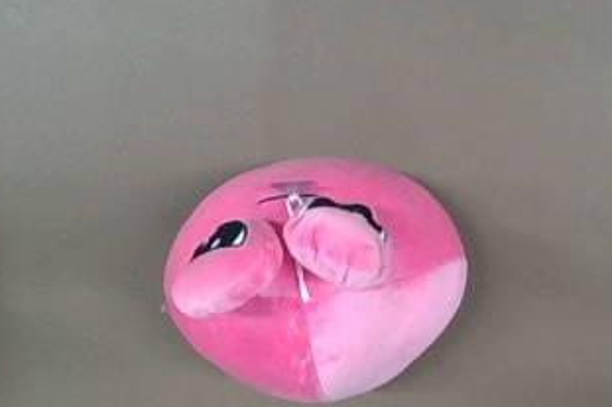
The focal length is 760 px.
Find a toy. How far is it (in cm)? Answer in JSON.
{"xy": [313, 276], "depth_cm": 40.2}
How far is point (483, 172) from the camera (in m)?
0.531
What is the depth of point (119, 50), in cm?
52.2
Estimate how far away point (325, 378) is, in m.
0.438
